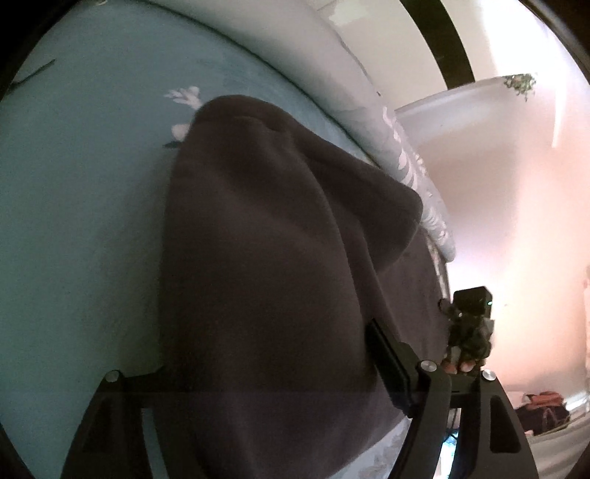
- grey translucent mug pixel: Not in this picture.
- lens-to-point at [153, 330] distance: 0.086 meters.
- dark grey garment (x, y): [266, 235]
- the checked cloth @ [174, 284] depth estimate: Checked cloth not visible.
